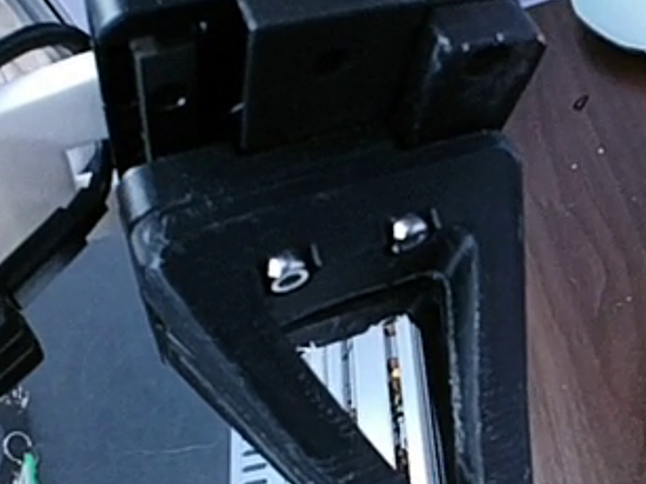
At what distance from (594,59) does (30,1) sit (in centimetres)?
52.3

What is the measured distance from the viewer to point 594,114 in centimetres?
48.5

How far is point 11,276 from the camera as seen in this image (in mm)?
118

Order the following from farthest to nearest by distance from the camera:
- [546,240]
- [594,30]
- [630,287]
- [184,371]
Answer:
[594,30] → [546,240] → [630,287] → [184,371]

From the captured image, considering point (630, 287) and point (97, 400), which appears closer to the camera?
point (630, 287)

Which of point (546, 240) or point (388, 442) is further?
point (546, 240)

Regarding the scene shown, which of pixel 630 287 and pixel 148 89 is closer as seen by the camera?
pixel 148 89

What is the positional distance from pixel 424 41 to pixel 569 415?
31.3 cm

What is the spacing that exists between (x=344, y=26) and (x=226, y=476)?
389mm

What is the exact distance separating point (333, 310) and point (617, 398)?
28.5cm

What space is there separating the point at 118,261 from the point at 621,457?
445 millimetres

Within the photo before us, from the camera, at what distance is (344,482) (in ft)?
0.334

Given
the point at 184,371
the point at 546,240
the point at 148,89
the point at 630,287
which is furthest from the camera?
the point at 546,240

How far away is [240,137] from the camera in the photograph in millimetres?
109

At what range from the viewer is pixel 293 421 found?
0.103m

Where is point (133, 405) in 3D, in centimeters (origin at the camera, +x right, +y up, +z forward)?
(-14.1, -11.8, 50.7)

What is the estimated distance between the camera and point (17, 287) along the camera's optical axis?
0.118 metres

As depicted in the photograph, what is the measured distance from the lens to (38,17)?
0.647 metres

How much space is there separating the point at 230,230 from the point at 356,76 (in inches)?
1.17

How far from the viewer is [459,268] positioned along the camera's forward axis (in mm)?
120

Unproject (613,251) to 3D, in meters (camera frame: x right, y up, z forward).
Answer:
(0.177, -0.005, 0.412)

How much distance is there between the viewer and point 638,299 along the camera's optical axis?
385mm

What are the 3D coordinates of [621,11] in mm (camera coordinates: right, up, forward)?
(238, 190, 524)
